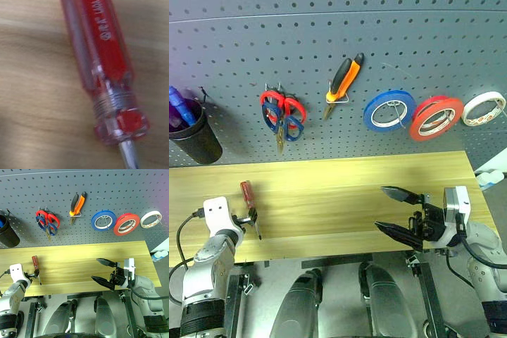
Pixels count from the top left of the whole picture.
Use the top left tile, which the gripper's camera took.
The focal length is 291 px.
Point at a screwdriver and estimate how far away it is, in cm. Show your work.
Pixel: (103, 58)
Edges: (98, 137), (147, 122)
Apparent size = sqrt((147 - 98)^2 + (137 - 122)^2) = 51 px
Physical size: about 2.1 cm
Distance = focal length * physical size / apparent size = 291 * 2.1 / 51 = 12.0 cm
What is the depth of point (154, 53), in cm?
14.7
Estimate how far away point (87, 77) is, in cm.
12.9
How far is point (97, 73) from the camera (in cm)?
12.6
